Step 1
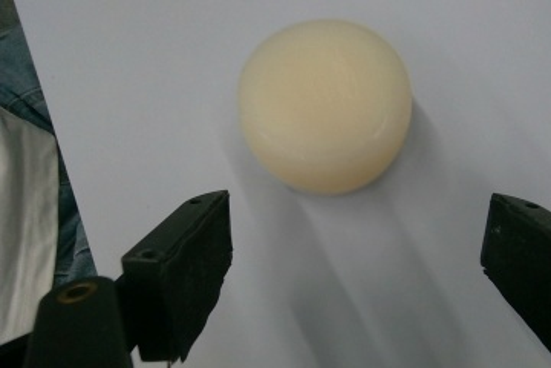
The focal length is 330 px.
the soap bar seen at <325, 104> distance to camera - 113 mm.
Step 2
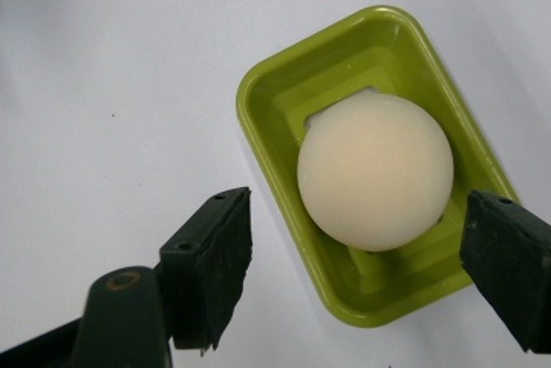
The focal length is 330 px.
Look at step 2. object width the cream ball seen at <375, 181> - 64 mm.
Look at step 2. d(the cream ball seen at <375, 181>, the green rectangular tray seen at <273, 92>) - 72 mm.
